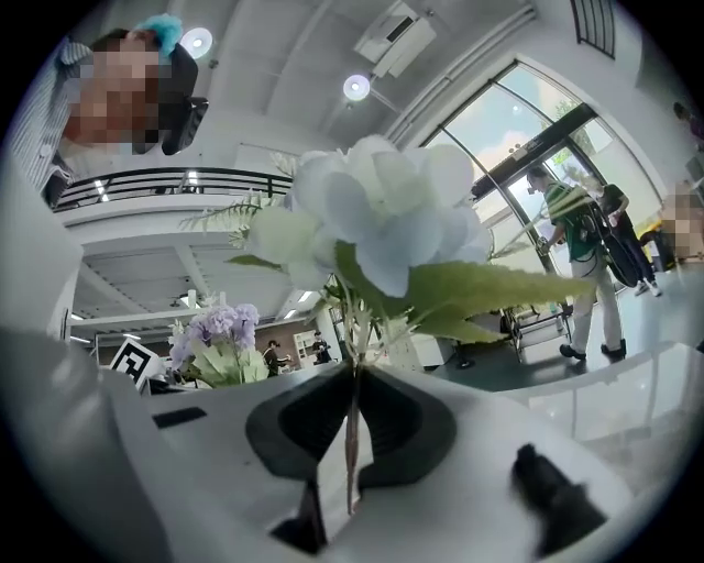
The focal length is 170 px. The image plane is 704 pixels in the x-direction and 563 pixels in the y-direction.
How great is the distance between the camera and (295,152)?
9.651 feet

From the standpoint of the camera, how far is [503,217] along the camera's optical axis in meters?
2.028

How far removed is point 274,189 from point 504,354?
13.071 feet

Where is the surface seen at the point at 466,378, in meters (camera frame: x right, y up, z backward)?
(1.318, -1.172, -1.583)

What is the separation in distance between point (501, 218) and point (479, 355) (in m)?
2.164

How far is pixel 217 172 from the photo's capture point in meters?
1.751

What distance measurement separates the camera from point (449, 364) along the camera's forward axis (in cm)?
224.5

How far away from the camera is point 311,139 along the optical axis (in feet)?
10.444

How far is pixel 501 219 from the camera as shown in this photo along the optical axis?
2.066 metres

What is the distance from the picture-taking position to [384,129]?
125.36 inches

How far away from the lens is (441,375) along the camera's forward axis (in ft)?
6.637

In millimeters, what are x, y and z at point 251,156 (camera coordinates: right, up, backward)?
(-1965, 2330, -2400)

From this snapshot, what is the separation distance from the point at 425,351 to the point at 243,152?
4970 mm

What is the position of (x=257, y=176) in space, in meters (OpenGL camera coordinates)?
(-1.497, 1.591, -2.090)

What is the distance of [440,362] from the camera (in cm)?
239.8
